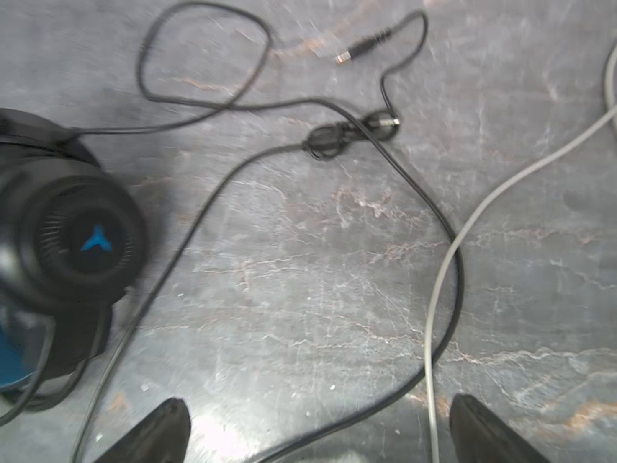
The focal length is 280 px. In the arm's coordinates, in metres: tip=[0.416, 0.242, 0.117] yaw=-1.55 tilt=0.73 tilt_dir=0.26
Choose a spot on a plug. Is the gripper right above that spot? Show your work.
Plug: pixel (353, 50)
Going straight down, the gripper lands at: (347, 365)
Offset right in the image ≈ 0.015 m
Offset up in the image ≈ 0.225 m
Image right, in the arm's axes = (cos(yaw), sin(yaw)) = (cos(-1.55), sin(-1.55)) = (0.021, -1.000)
Image up, in the arm's axes = (-sin(yaw), cos(yaw)) = (1.000, 0.021)
Move = offset right × image right + offset up × image up = 0.015 × (0.021, -1.000) + 0.225 × (1.000, 0.021) = (0.225, -0.010) m
New position = tip + move = (0.416, 0.242) + (0.225, -0.010) = (0.641, 0.232) m
Distance to move = √(0.225² + (-0.010)²) = 0.225 m
Lined up (within 0.02 m)? 0.225 ≥ 0.02, so no
